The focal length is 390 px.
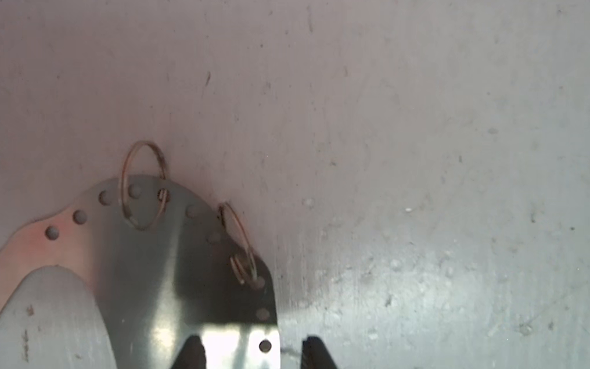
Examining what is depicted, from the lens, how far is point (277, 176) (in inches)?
4.82

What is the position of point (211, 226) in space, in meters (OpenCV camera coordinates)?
(-0.027, 0.012, 0.123)

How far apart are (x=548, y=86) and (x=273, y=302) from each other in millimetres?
107

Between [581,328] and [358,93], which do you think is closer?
[358,93]

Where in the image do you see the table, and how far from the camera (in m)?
(477, 70), 0.124 m

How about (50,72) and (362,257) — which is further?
(362,257)

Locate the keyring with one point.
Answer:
[144,200]

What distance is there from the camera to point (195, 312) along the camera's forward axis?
0.13m

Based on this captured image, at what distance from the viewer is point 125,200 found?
11.7 cm

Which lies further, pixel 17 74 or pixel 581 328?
pixel 581 328

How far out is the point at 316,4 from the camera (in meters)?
0.11

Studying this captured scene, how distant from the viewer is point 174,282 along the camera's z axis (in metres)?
0.12

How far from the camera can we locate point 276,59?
115 millimetres

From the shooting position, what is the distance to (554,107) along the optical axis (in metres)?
0.13

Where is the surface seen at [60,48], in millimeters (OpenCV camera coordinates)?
(-69, -37, 105)

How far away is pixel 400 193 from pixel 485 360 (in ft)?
0.20

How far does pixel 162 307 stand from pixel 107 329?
0.02m

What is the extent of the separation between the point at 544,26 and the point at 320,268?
0.323 feet

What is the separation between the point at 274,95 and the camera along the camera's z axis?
0.12 meters
